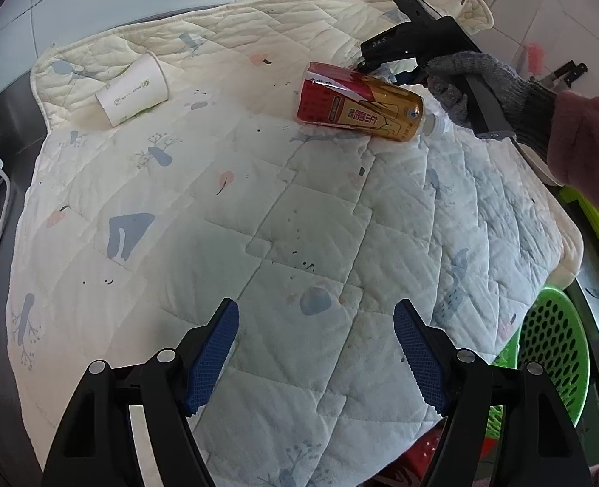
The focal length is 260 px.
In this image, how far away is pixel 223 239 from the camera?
0.19 meters

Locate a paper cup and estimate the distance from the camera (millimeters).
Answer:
[134,88], 213 millimeters

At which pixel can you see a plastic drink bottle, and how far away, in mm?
(359, 107), 243 mm

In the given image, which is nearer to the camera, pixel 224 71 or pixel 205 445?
pixel 205 445

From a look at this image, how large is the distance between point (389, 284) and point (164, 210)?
0.19 m

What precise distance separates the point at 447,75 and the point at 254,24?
0.28 meters

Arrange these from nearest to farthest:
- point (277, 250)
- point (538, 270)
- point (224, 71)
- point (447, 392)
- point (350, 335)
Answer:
1. point (447, 392)
2. point (350, 335)
3. point (277, 250)
4. point (538, 270)
5. point (224, 71)

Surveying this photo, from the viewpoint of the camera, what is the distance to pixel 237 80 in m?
0.31

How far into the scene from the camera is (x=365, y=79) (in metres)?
0.23

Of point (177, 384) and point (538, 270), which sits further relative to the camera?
point (538, 270)

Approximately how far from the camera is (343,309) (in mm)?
176

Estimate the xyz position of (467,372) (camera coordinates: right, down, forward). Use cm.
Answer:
(5.1, 4.1, 6.2)

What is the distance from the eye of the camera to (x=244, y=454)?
11.8cm

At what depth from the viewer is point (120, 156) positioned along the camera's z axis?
217 mm

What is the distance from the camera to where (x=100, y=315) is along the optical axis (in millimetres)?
142

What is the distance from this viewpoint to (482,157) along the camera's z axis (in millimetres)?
319

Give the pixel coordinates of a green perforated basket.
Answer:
[557, 335]

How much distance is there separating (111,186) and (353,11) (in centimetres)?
44.6

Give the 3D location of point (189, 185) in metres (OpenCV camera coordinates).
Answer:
(-0.096, -0.050, 0.210)

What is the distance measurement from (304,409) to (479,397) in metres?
0.12
